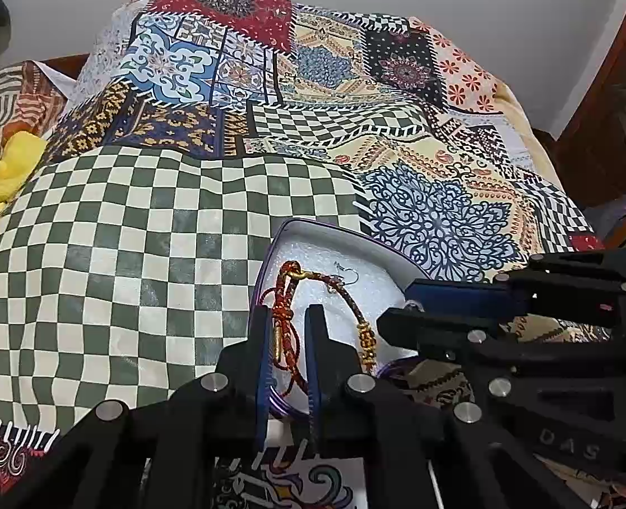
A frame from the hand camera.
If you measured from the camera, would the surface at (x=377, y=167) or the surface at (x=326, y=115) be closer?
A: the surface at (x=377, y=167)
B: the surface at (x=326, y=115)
A

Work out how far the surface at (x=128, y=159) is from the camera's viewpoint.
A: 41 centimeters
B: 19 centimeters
B

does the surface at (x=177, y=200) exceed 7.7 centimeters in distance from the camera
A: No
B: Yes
B

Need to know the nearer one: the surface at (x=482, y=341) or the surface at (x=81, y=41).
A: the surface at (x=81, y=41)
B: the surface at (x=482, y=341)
B

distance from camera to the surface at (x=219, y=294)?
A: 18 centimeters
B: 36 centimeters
A

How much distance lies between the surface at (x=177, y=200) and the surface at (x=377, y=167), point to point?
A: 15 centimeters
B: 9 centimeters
A

